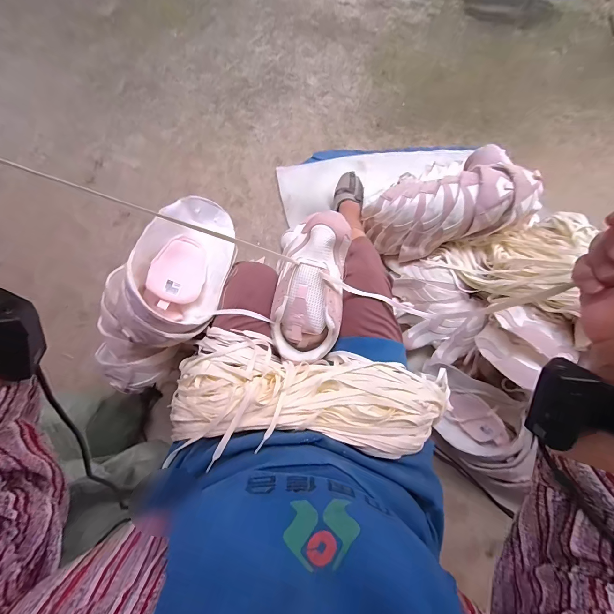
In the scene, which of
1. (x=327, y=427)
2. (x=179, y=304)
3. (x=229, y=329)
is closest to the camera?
(x=327, y=427)

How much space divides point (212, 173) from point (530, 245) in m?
0.95

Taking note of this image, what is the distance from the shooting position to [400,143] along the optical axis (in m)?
1.06

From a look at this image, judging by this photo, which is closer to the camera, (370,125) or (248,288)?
(248,288)

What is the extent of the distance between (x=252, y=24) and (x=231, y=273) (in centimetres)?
130.6

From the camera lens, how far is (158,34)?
48.08 inches

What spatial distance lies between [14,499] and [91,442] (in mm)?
500

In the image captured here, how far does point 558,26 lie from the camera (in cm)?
127.0

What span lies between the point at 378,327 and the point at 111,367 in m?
0.46

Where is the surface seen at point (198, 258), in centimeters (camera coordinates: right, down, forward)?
(-19.3, -8.7, 53.8)

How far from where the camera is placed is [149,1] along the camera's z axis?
127.1cm

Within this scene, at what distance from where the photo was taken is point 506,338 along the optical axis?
0.61 metres

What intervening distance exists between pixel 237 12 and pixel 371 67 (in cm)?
61.9

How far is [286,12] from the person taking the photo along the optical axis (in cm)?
126.5

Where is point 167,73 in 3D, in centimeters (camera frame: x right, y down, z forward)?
(-54.0, -90.0, 116.4)

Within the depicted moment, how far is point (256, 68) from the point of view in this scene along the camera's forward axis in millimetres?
1169

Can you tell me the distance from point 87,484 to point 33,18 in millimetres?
1852

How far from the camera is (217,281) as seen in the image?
0.52m

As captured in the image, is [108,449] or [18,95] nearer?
[108,449]

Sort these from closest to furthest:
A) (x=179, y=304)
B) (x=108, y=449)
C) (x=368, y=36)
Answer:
(x=179, y=304) → (x=108, y=449) → (x=368, y=36)

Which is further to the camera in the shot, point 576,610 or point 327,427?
point 327,427

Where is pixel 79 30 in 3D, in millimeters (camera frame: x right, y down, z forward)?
(-940, -1143, 1246)

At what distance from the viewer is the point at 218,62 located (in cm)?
116.8
